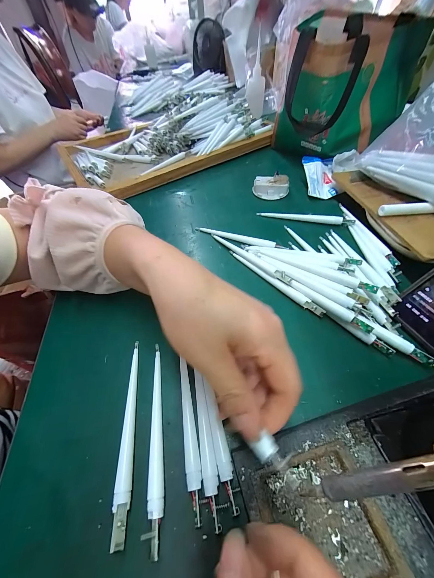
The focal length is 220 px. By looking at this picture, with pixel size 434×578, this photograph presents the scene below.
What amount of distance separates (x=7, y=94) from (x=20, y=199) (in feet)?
2.648

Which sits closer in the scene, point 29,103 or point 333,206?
point 333,206

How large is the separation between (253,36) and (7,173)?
0.872 metres

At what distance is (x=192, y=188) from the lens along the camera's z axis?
42.9 cm

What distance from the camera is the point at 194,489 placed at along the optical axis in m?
0.153

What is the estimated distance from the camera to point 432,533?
0.438 feet

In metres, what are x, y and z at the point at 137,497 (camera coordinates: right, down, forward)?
(-0.058, 0.154, 0.161)

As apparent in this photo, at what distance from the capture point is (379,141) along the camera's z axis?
31.0cm

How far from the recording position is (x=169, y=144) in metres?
0.505

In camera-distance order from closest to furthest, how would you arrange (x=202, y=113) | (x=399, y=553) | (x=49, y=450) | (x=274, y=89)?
1. (x=399, y=553)
2. (x=49, y=450)
3. (x=202, y=113)
4. (x=274, y=89)

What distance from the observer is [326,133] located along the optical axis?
397 millimetres

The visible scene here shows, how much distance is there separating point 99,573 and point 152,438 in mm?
75

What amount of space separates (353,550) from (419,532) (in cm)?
4.2

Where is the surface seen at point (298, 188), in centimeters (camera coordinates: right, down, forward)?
(15.3, -18.9, 41.2)

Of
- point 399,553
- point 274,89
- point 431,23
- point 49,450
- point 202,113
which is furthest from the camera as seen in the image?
point 274,89

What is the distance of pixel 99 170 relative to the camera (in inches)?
18.01

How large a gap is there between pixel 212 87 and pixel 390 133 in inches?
33.72

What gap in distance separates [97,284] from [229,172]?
364 millimetres

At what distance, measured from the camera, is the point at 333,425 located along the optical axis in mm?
172

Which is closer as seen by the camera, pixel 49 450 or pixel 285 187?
pixel 49 450

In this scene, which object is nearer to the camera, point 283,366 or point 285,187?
point 283,366

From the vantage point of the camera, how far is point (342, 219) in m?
0.324

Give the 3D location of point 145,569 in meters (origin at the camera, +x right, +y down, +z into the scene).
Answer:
(-0.046, 0.180, 0.140)
